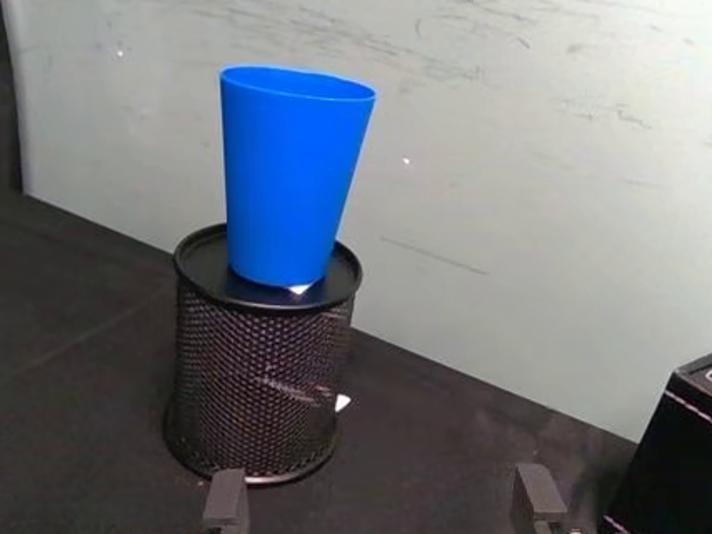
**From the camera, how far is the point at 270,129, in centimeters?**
~23.9 cm

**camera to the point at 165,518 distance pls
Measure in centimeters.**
~27.5 cm

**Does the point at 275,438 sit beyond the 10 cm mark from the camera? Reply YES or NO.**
YES

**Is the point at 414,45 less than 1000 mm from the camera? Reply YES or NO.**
YES

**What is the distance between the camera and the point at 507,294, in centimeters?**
~66.1 cm

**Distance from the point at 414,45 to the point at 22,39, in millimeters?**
~576 mm

